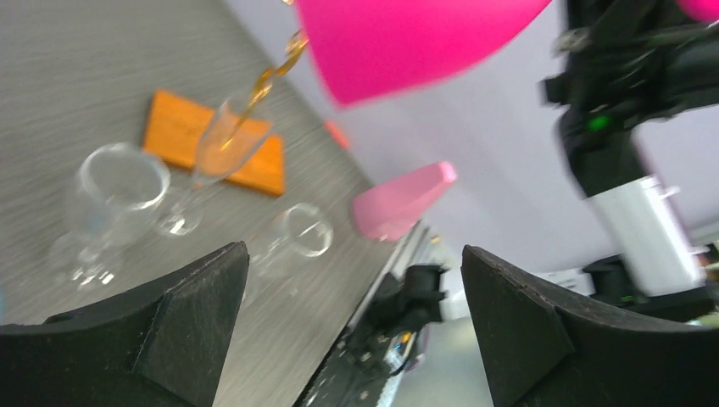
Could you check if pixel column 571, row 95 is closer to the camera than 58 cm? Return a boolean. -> True
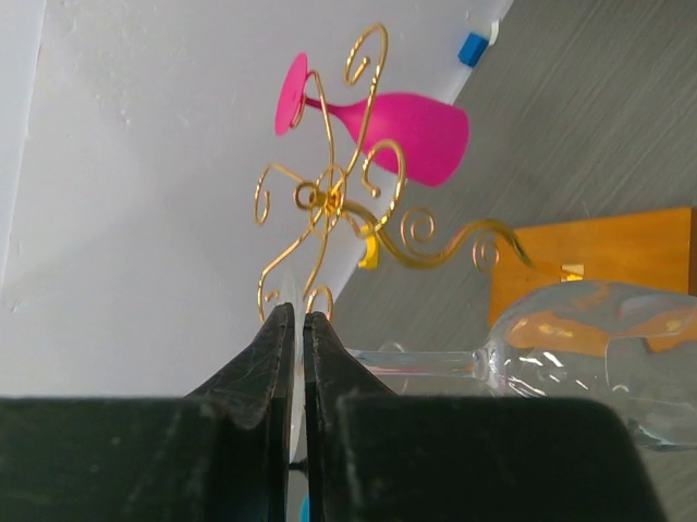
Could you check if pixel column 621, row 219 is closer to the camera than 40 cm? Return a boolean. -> False
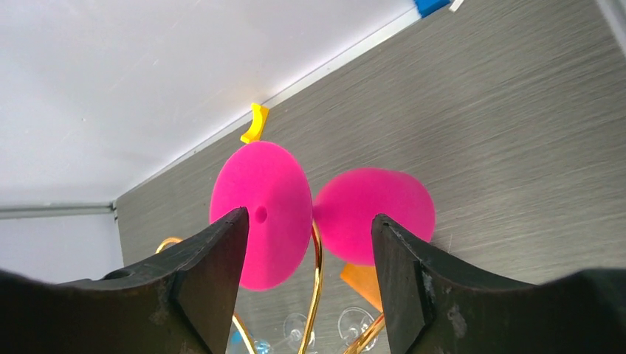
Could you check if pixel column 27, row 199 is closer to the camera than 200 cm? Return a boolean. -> True
